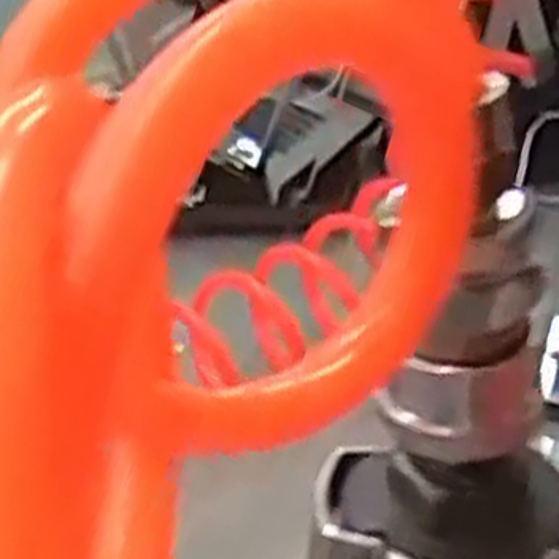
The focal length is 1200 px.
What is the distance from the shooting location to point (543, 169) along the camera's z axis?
80.0 centimetres

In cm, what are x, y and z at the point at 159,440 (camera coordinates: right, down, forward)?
(-1.4, 1.8, 13.7)

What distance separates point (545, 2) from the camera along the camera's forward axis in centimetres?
81.2

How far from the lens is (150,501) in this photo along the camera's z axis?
0.137 metres

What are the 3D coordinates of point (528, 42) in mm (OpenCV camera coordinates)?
(165, -158, 809)

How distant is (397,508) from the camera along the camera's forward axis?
182 mm

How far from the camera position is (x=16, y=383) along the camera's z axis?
79 millimetres

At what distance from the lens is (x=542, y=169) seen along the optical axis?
80.0 centimetres

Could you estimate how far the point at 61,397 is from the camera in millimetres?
79

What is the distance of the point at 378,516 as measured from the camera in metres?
0.183

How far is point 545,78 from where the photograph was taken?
819 millimetres

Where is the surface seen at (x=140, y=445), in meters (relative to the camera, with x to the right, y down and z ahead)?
(-0.016, 0.019, 0.137)
